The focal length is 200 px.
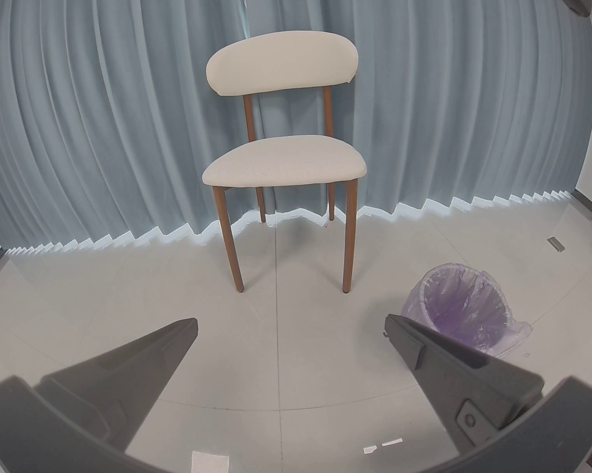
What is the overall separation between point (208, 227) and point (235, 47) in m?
0.797

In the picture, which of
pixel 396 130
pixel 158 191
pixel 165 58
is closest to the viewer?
pixel 165 58

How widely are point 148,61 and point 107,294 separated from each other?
0.975 m

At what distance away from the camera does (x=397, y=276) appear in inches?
28.10

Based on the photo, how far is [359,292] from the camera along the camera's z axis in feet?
2.234

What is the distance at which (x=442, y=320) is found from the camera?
46.2cm

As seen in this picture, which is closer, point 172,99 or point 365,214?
point 172,99

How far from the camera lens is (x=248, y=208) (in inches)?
39.94

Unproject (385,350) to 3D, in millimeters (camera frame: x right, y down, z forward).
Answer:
(258, 332, 518)

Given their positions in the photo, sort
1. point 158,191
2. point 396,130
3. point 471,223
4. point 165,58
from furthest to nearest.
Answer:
point 471,223, point 158,191, point 396,130, point 165,58

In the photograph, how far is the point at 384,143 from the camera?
0.789 meters

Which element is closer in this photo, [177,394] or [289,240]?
[177,394]

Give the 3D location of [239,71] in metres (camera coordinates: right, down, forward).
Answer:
(-0.178, -0.529, 0.510)

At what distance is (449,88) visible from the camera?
64.7 centimetres

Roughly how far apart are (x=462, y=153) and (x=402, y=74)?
51.4 centimetres

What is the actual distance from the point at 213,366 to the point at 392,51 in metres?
1.232

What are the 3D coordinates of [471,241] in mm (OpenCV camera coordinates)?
(857, 37, 804)

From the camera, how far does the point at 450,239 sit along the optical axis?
82.7cm

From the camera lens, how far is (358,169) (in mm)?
417

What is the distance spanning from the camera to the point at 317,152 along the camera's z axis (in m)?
0.503

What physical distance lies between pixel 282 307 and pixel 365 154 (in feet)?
2.369

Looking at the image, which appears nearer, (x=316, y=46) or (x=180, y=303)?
(x=316, y=46)

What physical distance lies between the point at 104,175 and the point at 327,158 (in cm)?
98.8
